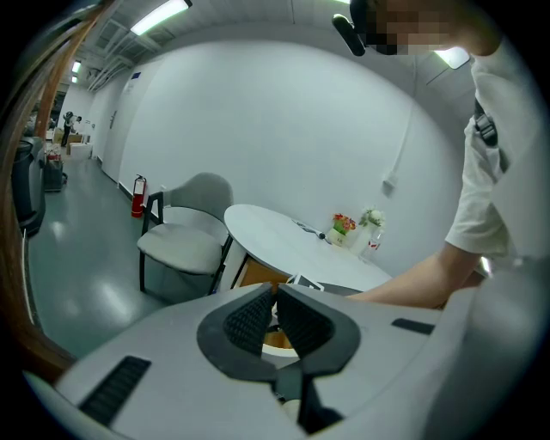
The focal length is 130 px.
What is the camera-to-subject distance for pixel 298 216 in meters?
0.89

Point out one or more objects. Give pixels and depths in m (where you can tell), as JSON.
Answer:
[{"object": "light padded chair", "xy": [185, 244], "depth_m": 0.620}, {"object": "red fire extinguisher", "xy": [138, 196]}, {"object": "clear bottle", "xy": [372, 241]}, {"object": "worktop", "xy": [276, 231], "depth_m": 0.525}]

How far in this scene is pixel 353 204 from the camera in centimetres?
81.0

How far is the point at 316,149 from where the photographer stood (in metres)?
0.77

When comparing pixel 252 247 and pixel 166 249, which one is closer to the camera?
pixel 252 247

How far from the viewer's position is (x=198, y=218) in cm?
103.3

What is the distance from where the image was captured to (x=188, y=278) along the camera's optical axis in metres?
0.87

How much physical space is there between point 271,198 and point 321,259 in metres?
0.55

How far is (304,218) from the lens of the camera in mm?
885

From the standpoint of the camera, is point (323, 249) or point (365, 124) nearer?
point (323, 249)

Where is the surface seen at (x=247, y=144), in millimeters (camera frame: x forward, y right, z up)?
(837, -185, 528)

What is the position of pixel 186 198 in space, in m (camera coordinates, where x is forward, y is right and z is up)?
(0.759, -0.576, 0.134)

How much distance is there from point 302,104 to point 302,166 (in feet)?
1.50

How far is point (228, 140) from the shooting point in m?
0.85

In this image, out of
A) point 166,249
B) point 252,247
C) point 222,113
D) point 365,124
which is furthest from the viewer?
point 222,113

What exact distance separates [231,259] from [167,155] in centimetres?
122.2

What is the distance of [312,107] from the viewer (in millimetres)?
711

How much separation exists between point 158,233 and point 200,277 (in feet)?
1.81
